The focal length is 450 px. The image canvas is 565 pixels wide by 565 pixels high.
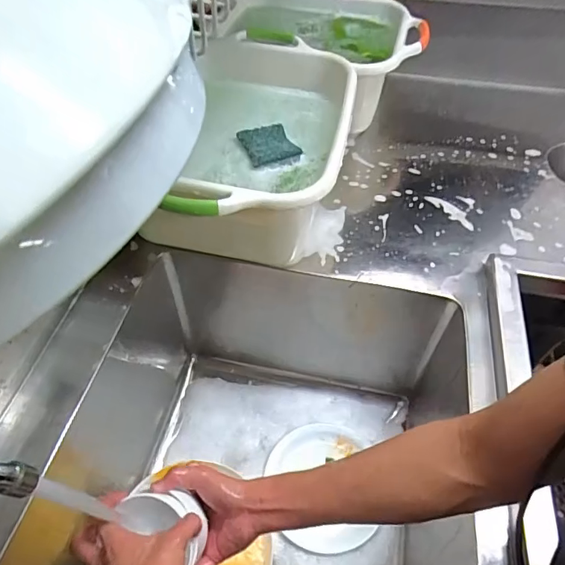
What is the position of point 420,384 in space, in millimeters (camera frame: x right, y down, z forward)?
(286, 211, 938)

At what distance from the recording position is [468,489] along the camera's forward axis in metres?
0.393

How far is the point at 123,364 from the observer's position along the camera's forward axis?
1.025 meters

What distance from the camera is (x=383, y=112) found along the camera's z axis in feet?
3.631

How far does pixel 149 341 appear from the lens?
42.80 inches

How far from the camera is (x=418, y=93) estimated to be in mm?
1140

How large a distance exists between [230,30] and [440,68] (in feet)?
1.722

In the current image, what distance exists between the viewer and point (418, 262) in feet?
2.560

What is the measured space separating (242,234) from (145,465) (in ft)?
1.682

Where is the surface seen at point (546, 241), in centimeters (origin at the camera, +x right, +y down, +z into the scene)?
(47.0, -7.2, 80.8)

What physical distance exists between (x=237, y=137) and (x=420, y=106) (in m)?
0.579

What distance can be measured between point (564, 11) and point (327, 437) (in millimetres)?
1037

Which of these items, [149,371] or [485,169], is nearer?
[485,169]

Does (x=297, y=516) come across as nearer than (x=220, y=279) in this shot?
Yes

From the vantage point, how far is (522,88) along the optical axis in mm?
1137

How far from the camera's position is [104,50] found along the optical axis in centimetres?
48.4

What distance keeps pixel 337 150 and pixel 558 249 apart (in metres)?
0.455

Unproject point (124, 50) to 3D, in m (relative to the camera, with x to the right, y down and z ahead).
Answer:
(-0.164, -0.241, 0.471)

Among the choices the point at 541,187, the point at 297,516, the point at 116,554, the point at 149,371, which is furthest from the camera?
the point at 149,371

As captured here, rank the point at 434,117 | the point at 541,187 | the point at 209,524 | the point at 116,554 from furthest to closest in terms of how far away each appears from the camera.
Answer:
the point at 434,117, the point at 541,187, the point at 209,524, the point at 116,554

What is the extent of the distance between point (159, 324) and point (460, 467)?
2.658 ft

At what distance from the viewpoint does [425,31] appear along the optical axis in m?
0.875

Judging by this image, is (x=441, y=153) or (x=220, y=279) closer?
(x=220, y=279)
